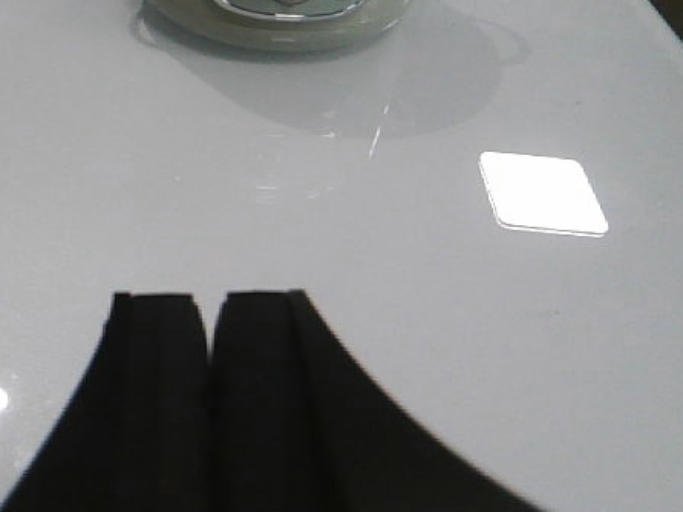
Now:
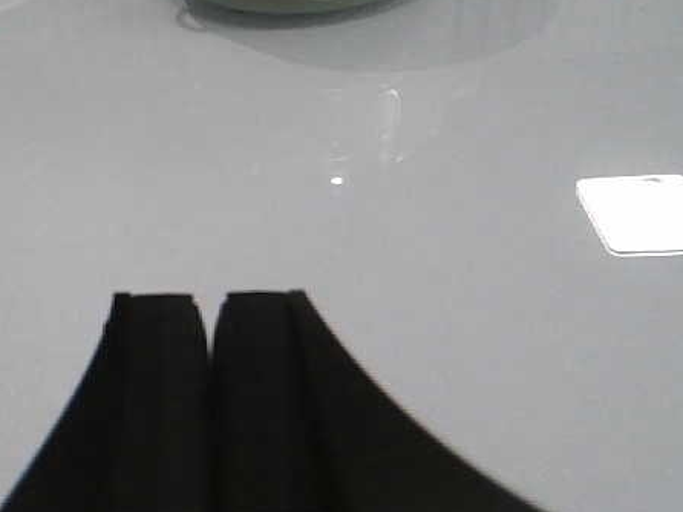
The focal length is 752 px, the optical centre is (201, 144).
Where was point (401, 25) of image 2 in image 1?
[351, 78]
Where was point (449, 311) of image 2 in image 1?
hidden
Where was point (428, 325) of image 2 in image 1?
hidden
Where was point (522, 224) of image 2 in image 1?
[432, 344]
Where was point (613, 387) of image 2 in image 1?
out of view
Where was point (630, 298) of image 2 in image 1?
[514, 443]
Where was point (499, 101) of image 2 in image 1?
[431, 192]
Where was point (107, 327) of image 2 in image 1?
on the gripper
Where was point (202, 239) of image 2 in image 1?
hidden
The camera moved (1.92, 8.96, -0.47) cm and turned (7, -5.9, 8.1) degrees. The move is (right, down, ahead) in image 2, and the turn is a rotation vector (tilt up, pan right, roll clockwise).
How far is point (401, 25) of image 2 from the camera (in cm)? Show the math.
Same point in image 1: (351, 78)
Lens distortion: small
With the camera's turn undone = (351, 78) rotated by (-7, 5.9, -8.1) degrees = (428, 143)
Disparity in y = 143 − 25 = 118 px
Pixels from centre = 143 − 144 = -1 px
Depth = (focal length × move down − pixels from centre × move ahead) / disparity = (752 × 8.96 − (-1) × (-0.47)) / 118 = (6737.92 − 0.47) / 118 = 6737.45 / 118 = 57.1 cm
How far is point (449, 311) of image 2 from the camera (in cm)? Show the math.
Same point in image 1: hidden, so can't triangulate
Estimated depth ≈ 32.4 cm
